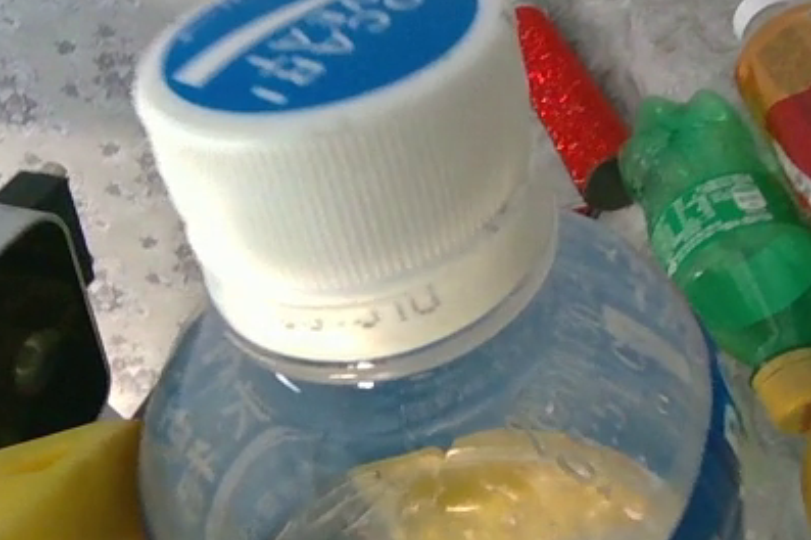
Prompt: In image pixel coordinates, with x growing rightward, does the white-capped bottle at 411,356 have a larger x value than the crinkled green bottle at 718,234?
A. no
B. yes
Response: A

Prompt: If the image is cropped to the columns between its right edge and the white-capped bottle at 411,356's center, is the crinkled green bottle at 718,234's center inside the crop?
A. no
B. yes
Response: B

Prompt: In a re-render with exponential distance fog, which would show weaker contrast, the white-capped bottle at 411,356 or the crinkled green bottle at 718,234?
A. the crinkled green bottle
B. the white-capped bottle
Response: A

